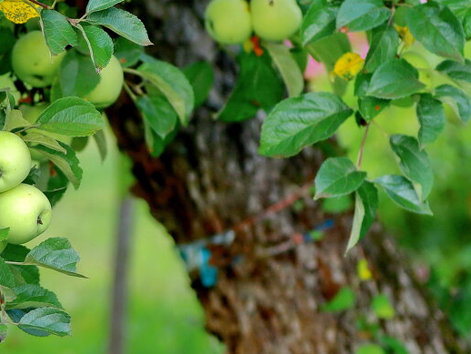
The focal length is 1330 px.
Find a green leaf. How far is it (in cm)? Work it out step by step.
Position in the image: (301, 123)
Edges: (259, 146), (343, 102)
Apparent size = sqrt((343 - 259)**2 + (146 - 102)**2) = 95 px
True size ~ 10.3 cm
Distance from the camera = focal length * true size / apparent size = 1330 * 10.3 / 95 = 144.2 cm
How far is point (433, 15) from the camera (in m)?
1.37
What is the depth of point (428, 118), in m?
1.40
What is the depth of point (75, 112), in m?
1.27
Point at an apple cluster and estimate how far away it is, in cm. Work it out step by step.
Position in the image: (254, 16)
Edges: (205, 21), (302, 12)
Apparent size = sqrt((302 - 205)**2 + (21 - 12)**2) = 97 px
True size ~ 11.8 cm
Distance from the camera = focal length * true size / apparent size = 1330 * 11.8 / 97 = 161.8 cm
